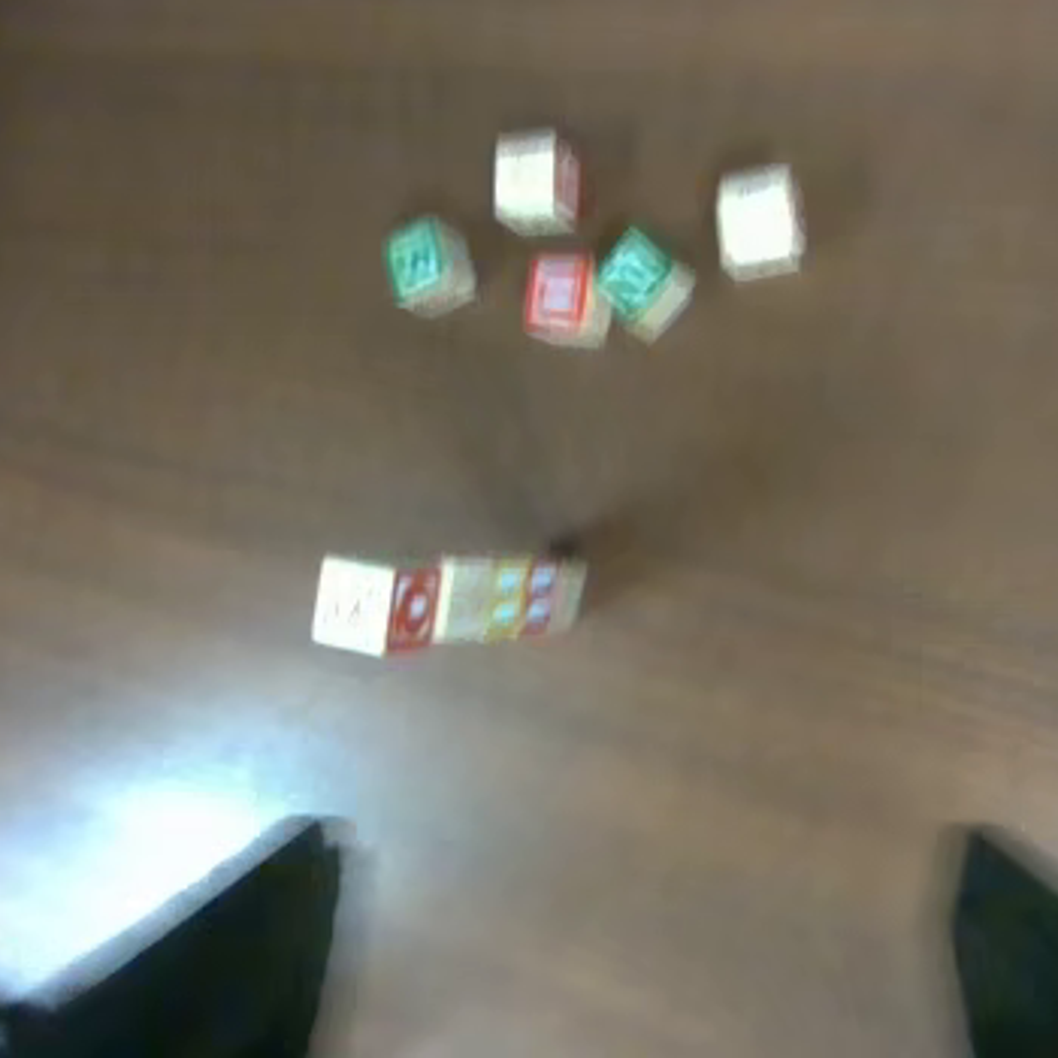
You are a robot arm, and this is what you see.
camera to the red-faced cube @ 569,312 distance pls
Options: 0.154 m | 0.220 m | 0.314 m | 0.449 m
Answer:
0.449 m
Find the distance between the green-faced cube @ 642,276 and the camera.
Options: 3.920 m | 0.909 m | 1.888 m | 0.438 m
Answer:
0.438 m
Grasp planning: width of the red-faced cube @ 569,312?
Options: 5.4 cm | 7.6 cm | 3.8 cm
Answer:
3.8 cm
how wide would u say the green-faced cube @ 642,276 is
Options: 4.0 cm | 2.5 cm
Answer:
4.0 cm
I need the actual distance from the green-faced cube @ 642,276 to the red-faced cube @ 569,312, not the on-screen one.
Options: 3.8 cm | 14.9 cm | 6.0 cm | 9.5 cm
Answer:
3.8 cm
